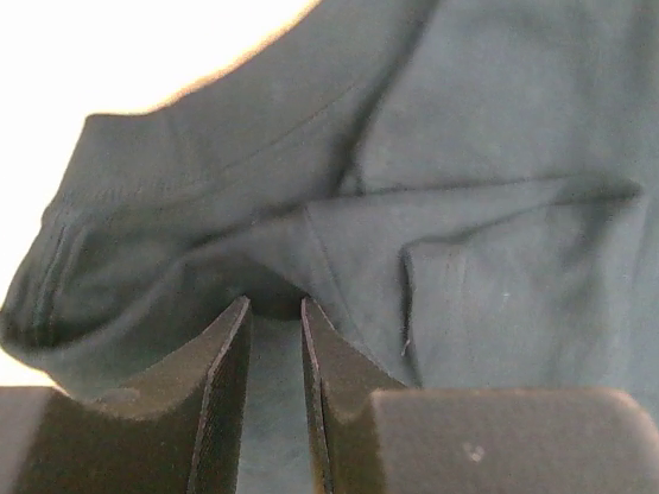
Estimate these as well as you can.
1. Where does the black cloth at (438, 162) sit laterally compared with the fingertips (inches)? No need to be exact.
2 inches right
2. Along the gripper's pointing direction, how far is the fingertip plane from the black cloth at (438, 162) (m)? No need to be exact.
roughly 0.04 meters
